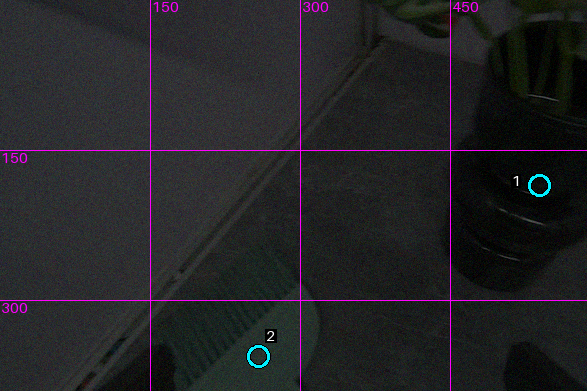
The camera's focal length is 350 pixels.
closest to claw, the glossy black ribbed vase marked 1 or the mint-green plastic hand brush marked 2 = glossy black ribbed vase
